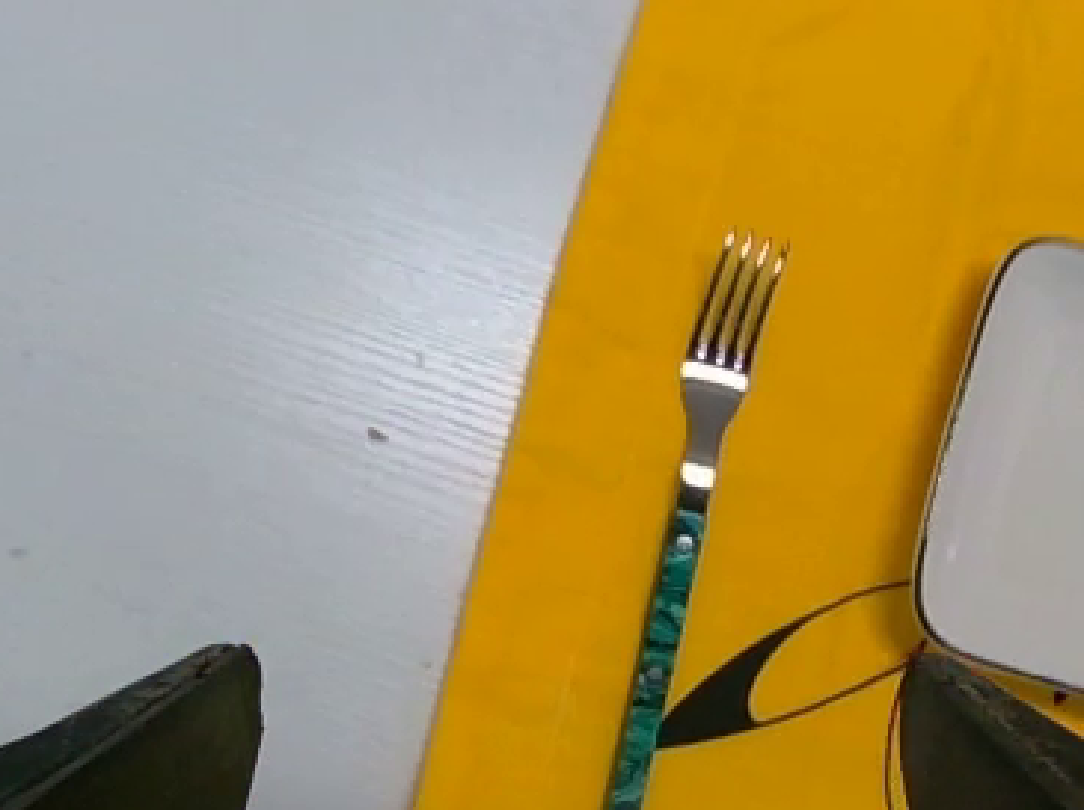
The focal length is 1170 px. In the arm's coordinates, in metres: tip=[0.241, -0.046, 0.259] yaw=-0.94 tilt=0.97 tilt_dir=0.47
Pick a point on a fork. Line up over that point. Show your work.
Fork: pixel (714, 372)
Going straight down, the gripper lands at: (443, 645)
Offset right in the image ≈ 0.094 m
Offset up in the image ≈ 0.096 m
Image right, in the arm's axes = (cos(yaw), sin(yaw)) = (cos(-0.94), sin(-0.94)) = (0.590, -0.808)
Image up, in the arm's axes = (-sin(yaw), cos(yaw)) = (0.808, 0.590)
Move = offset right × image right + offset up × image up = 0.094 × (0.590, -0.808) + 0.096 × (0.808, 0.590) = (0.133, -0.019) m
New position = tip + move = (0.241, -0.046) + (0.133, -0.019) = (0.374, -0.065) m
Distance to move = √(0.133² + (-0.019)²) = 0.134 m
Lined up already (within 0.02 m)? 0.134 ≥ 0.02, so no
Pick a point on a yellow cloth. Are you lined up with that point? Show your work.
Yellow cloth: pixel (865, 81)
Going straight down, the gripper lands at: (443, 645)
Offset right in the image ≈ 0.152 m
Offset up in the image ≈ 0.208 m
Image right, in the arm's axes = (cos(yaw), sin(yaw)) = (cos(-0.94), sin(-0.94)) = (0.590, -0.808)
Image up, in the arm's axes = (-sin(yaw), cos(yaw)) = (0.808, 0.590)
Move = offset right × image right + offset up × image up = 0.152 × (0.590, -0.808) + 0.208 × (0.808, 0.590) = (0.258, 0.000) m
New position = tip + move = (0.241, -0.046) + (0.258, 0.000) = (0.499, -0.046) m
Distance to move = √(0.258² + 0.000²) = 0.258 m
Lined up (within 0.02 m)? 0.258 ≥ 0.02, so no
